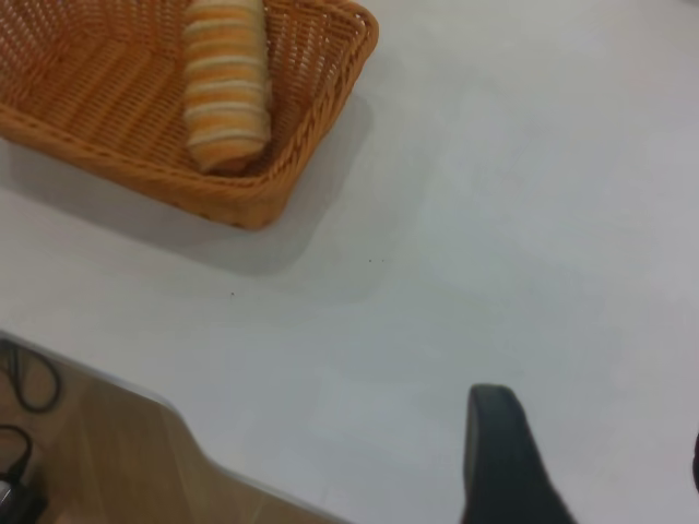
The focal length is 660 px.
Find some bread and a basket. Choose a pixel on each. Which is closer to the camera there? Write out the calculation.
Bread: pixel (226, 82), depth ~ 47.3 cm
Basket: pixel (296, 164), depth ~ 40.5 cm
Compare the depths: 40.5 < 47.3
Closer: basket
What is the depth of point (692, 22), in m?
0.645
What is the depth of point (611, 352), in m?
0.460
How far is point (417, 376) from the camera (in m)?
0.441
